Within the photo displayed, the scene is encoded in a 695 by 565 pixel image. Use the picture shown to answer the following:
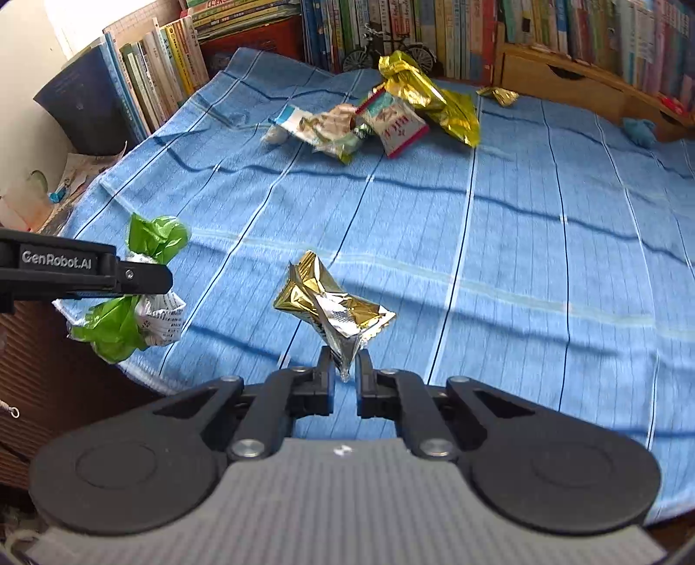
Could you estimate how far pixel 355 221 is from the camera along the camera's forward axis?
315 millimetres

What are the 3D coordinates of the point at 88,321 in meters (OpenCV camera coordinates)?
(-0.167, 0.028, 0.161)

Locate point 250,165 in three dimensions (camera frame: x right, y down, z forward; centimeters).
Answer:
(-12.2, -14.6, 38.6)

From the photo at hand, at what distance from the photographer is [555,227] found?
281mm

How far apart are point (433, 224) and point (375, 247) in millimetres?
61

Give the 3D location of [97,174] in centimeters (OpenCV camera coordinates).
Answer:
(-42.6, -18.1, 41.4)

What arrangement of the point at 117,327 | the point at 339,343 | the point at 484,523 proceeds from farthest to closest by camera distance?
the point at 117,327
the point at 339,343
the point at 484,523

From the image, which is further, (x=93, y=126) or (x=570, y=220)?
(x=93, y=126)

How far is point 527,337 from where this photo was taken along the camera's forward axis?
229 millimetres

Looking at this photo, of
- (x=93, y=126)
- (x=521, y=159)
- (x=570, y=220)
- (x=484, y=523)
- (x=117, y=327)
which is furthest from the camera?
(x=93, y=126)

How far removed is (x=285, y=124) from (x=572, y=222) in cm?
36.8

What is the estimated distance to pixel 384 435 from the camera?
207mm

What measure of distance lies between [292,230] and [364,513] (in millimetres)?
301

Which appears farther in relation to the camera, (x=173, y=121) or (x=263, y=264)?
(x=173, y=121)

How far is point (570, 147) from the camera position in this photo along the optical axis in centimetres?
34.9

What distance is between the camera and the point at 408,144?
349 millimetres

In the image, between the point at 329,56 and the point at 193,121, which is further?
the point at 329,56

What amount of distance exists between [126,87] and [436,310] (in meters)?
0.560

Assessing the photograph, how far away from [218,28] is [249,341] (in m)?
0.630

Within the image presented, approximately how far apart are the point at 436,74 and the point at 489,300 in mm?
489

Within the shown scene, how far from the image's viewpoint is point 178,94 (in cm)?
50.7

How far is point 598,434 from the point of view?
49 millimetres

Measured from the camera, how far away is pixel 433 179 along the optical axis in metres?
0.335
